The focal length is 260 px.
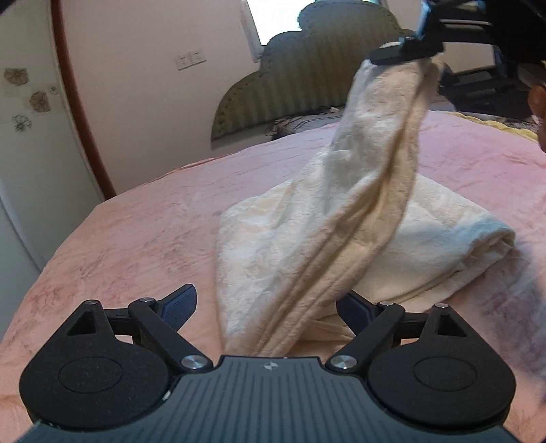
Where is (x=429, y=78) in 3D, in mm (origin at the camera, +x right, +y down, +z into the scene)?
(120, -116, 141)

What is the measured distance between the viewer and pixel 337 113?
4.360 ft

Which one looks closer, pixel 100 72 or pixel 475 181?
pixel 475 181

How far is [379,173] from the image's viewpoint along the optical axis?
0.133 meters

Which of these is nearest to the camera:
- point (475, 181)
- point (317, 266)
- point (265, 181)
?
point (317, 266)

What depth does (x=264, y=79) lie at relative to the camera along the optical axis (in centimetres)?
132.3

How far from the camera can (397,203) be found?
13.3 cm

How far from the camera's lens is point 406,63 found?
5.40 inches

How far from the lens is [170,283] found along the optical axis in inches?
10.72

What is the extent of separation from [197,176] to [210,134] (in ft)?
3.124

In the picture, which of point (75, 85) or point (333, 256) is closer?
point (333, 256)

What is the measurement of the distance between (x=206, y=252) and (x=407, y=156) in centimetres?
24.6

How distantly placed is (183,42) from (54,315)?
1562mm

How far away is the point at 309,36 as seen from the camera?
4.047ft

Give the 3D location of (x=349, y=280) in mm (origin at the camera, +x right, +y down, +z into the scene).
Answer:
(42, 25, 130)

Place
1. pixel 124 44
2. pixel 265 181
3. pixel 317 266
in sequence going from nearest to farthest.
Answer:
pixel 317 266, pixel 265 181, pixel 124 44

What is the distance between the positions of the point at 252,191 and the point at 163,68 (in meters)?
1.329

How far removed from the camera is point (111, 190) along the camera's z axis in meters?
1.444

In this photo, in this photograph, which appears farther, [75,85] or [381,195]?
[75,85]

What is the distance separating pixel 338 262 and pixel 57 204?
132.4 cm

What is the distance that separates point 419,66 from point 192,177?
57.7 cm

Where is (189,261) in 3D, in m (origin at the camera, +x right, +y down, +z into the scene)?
(-0.095, 0.034, 0.299)

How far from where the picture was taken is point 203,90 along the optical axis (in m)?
1.324
